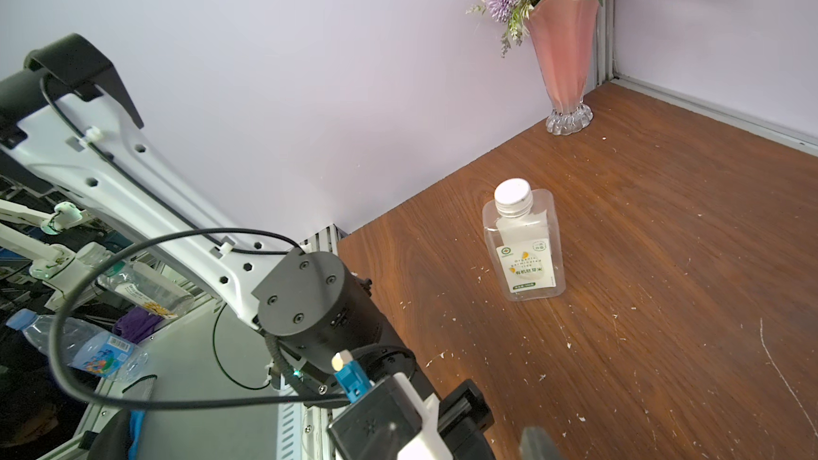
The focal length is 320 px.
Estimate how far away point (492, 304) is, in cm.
45.9
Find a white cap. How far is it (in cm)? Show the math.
Location: (514, 191)
Edge pixels: (510, 178), (515, 216)
Size in pixels = √((515 - 510)² + (216 - 178)²) = 38 px
Physical size ≈ 4.1 cm
Distance from the camera = focal length · physical size / size in pixels = 320 · 4.1 / 38 = 34.5 cm
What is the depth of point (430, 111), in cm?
63.7
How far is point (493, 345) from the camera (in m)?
0.421
